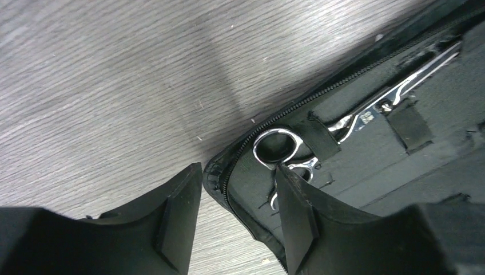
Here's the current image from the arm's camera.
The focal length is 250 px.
Tell me how much farther the gripper must advance to line up with the black case @ [394, 168].
0.4in
Test item: indicate whether the black case @ [394, 168] is located left or right of the gripper.
a: left
b: right
b: right
you're the gripper. is the scissors @ [378, 106] less than 2in from your fingertips?
a: No
b: Yes
a: No
